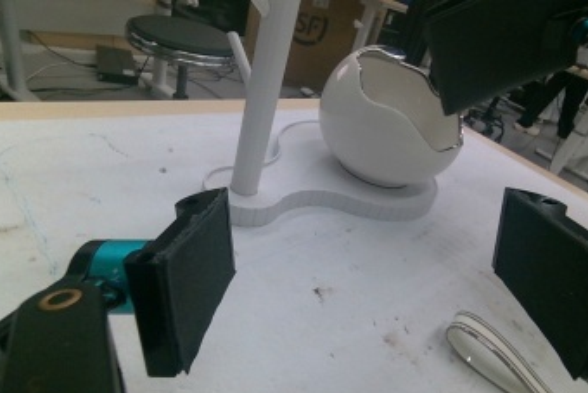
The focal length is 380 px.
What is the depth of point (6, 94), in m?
1.403
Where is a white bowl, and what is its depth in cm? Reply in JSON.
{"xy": [393, 137], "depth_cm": 29.2}
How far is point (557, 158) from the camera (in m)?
2.548
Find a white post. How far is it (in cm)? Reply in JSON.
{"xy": [277, 21], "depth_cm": 21.2}
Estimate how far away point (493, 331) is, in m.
0.221
